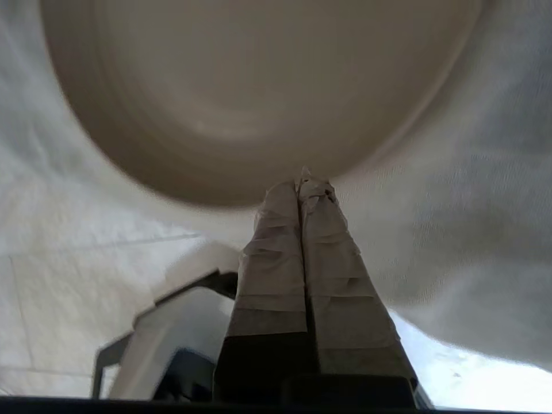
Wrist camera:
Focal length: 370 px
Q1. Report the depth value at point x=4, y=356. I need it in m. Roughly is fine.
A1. 1.26 m or so.

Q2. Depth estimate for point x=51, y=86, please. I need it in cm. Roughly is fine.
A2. Somewhere near 20 cm.

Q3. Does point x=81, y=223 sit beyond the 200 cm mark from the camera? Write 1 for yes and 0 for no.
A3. 0

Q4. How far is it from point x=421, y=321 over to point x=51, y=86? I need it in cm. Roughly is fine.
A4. I get 23 cm.

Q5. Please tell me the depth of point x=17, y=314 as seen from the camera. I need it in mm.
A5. 1175 mm.

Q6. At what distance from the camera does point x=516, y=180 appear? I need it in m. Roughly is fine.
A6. That's 0.14 m.

